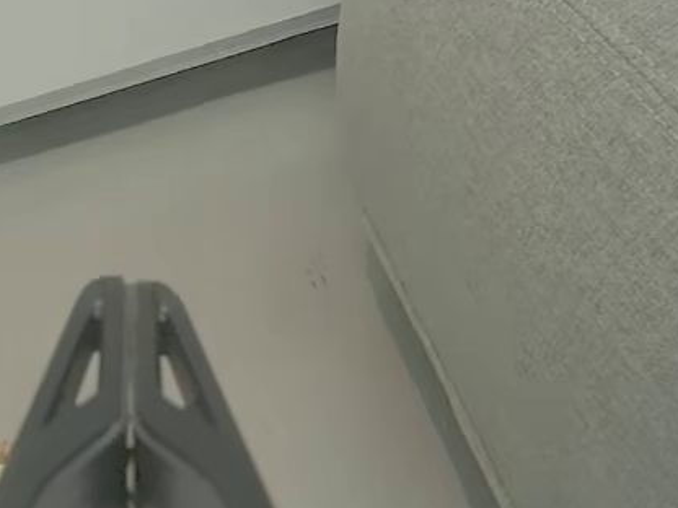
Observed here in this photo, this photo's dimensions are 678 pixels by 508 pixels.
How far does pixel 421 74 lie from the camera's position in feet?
1.21

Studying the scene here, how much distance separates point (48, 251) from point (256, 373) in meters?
0.24

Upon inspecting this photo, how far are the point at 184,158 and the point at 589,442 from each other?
541mm

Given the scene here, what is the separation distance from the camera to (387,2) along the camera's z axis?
397 millimetres

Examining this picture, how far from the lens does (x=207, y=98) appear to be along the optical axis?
2.694ft

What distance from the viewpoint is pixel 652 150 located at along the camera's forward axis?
26.8 centimetres

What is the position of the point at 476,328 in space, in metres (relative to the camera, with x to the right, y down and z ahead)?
(0.054, 0.031, 0.364)

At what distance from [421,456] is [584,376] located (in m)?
0.28

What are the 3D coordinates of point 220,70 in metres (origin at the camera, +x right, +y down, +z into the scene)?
(-0.122, -0.195, 0.849)

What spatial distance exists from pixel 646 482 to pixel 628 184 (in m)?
0.09

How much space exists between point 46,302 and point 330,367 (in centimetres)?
24.8

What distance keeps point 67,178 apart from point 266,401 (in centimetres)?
32.8

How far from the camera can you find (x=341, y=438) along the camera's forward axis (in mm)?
564

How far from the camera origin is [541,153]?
0.985 ft

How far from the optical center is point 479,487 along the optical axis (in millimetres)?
540

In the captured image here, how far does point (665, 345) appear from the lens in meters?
0.26

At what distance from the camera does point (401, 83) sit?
1.272ft

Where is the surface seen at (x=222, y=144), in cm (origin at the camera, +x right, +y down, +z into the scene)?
(-10.9, -10.5, 77.0)
